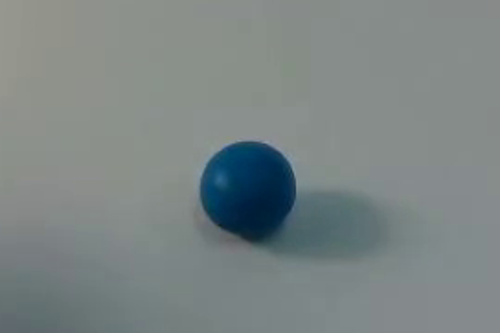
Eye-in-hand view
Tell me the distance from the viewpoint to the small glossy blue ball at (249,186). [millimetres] About 507 millimetres.
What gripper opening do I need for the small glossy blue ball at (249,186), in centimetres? About 4.5 centimetres.
